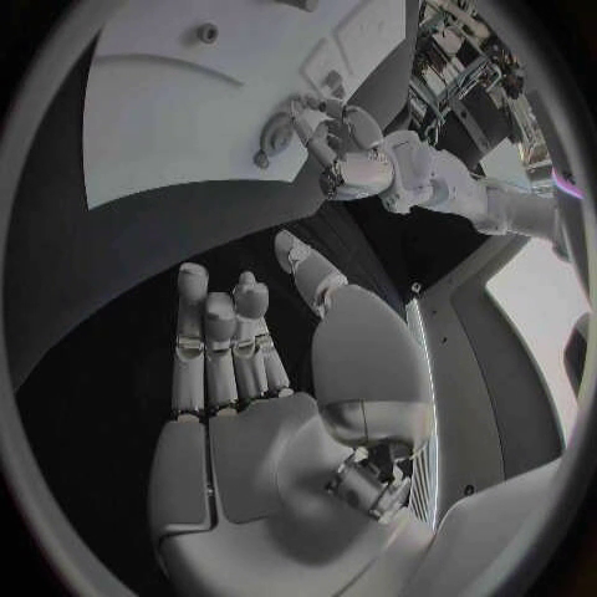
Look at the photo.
From where the picture was taken, the surface at (219, 198) is about twenty-four centimetres away.
The camera sees the surface at (284, 190) at a depth of forty centimetres.
The distance from the camera to the surface at (279, 205) is forty-five centimetres.
In camera coordinates, the surface at (251, 210) has a depth of thirty-six centimetres.
The camera is separated from the surface at (166, 260) by twenty-four centimetres.
